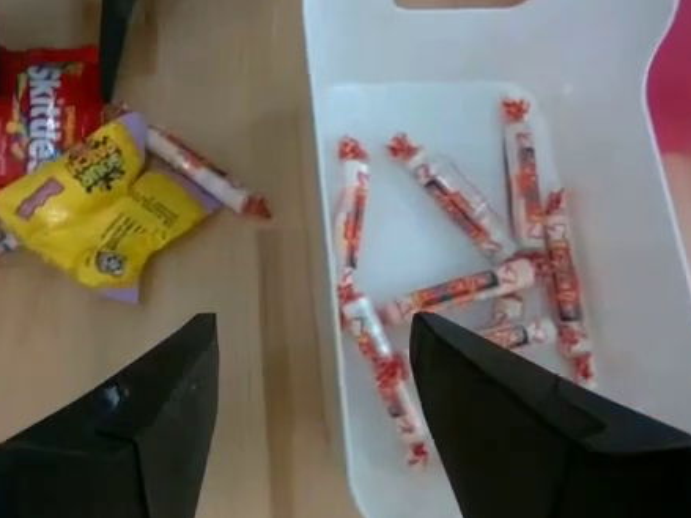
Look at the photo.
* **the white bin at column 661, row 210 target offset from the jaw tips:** 13.3 centimeters right, 0.4 centimeters up and 8.9 centimeters forward
